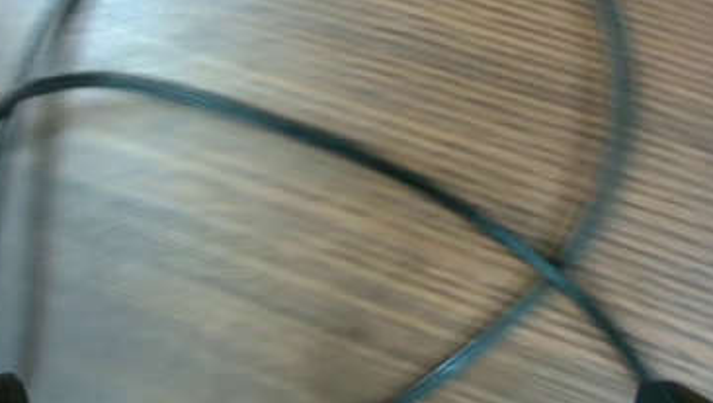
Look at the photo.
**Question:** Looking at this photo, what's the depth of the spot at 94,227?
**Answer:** ~162 mm.

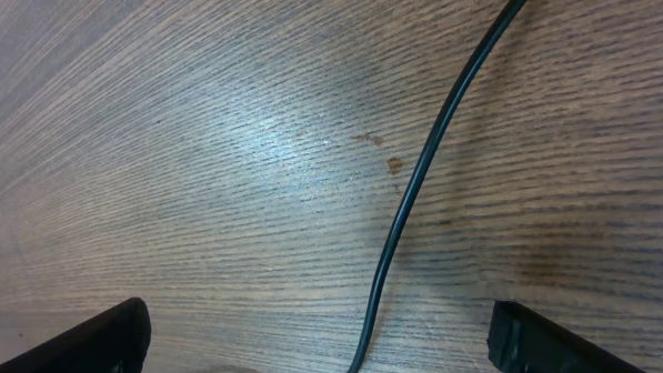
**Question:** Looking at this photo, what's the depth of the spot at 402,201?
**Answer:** ~112 mm.

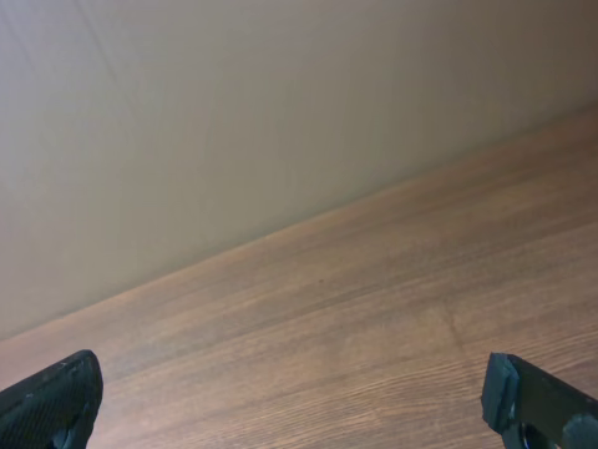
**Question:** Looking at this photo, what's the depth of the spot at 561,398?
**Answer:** ~72 mm.

